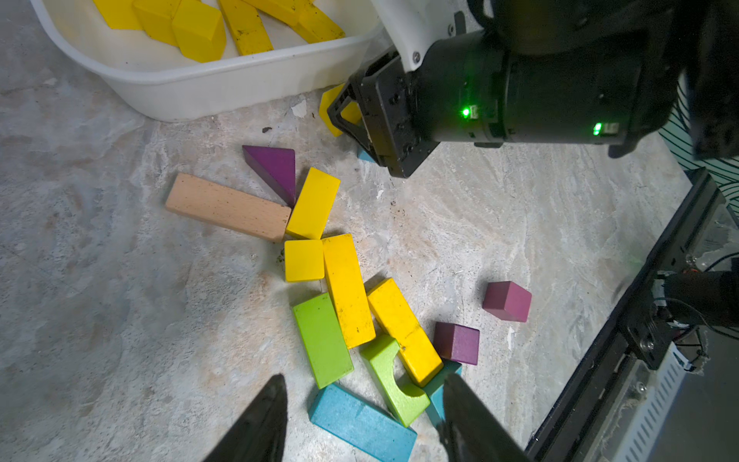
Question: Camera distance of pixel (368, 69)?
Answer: 162 millimeters or so.

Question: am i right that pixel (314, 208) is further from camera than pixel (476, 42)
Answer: yes

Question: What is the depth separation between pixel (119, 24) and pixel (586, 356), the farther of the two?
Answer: Around 96 millimeters, I think.

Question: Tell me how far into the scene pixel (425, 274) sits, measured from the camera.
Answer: Maybe 268 millimeters.

